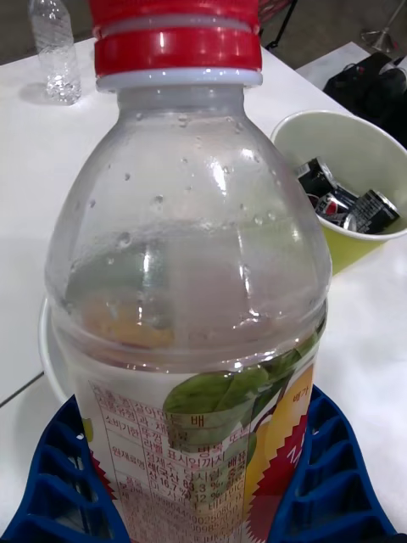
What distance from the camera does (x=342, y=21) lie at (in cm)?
262.6

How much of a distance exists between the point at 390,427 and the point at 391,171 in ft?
1.229

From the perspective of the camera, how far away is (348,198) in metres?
0.465

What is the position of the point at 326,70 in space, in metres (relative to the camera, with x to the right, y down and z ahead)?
(0.655, -1.071, 1.748)

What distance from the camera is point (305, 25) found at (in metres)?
2.513

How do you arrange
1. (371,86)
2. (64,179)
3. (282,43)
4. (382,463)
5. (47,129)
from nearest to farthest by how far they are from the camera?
(382,463) → (64,179) → (47,129) → (371,86) → (282,43)

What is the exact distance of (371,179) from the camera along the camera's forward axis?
1.583 feet

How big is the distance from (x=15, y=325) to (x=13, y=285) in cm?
6.3

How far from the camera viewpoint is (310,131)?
46.0cm

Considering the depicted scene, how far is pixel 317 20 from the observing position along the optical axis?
257.5 centimetres

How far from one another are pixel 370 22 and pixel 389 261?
9.975 feet

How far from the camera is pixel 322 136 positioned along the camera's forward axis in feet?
1.544

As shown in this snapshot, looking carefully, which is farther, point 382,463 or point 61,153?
point 61,153

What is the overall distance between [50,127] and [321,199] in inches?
21.02

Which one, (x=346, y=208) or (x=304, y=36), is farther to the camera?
(x=304, y=36)

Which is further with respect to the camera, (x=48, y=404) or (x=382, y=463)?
(x=382, y=463)

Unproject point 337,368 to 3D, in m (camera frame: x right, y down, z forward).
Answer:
(0.215, 0.151, 0.525)

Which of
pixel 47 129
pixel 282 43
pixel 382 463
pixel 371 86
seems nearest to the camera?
pixel 382 463

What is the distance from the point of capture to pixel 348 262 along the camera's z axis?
443 mm

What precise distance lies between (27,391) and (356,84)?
1.636 metres

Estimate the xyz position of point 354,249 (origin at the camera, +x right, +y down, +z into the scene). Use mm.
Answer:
(177, -27, 387)

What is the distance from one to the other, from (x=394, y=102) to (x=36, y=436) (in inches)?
61.87

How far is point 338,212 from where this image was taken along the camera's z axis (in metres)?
0.452
